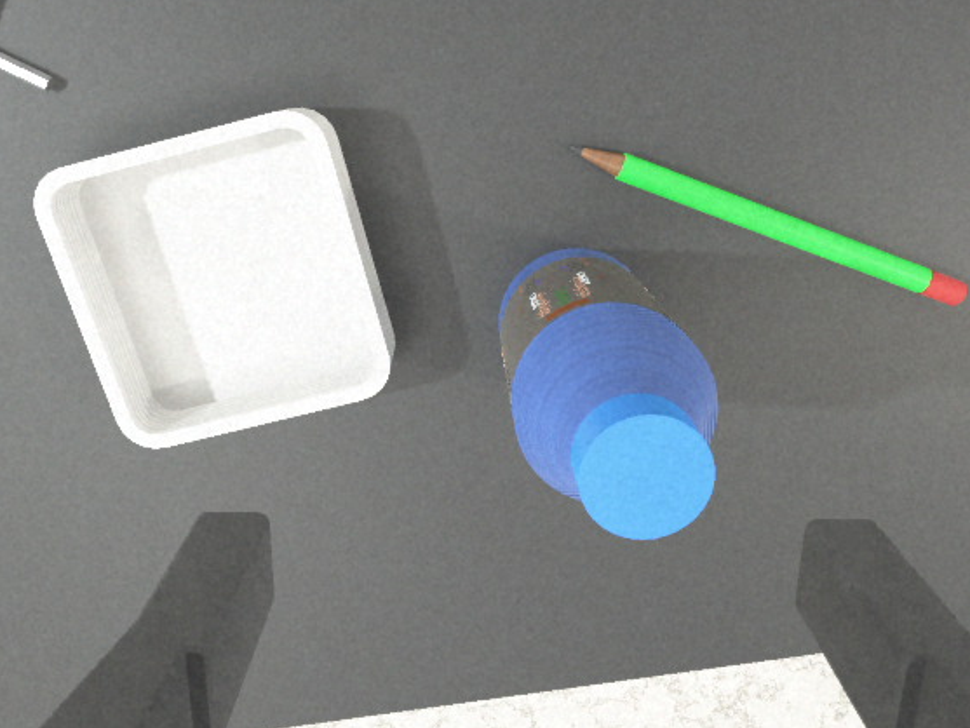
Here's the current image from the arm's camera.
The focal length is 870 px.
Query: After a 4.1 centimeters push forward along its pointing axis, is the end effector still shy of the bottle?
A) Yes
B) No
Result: A)
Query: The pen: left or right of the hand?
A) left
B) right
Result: B)
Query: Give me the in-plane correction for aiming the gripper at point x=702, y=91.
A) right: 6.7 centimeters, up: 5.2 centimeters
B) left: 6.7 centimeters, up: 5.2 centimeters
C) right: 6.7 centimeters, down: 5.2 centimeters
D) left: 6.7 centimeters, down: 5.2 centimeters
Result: A)
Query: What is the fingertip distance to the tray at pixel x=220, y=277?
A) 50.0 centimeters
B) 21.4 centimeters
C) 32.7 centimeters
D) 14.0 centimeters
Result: B)
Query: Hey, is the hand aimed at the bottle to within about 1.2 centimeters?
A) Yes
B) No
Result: B)
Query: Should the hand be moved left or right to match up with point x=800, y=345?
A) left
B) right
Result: B)
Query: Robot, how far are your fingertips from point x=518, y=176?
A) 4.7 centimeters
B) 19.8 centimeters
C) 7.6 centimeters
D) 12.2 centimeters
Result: B)
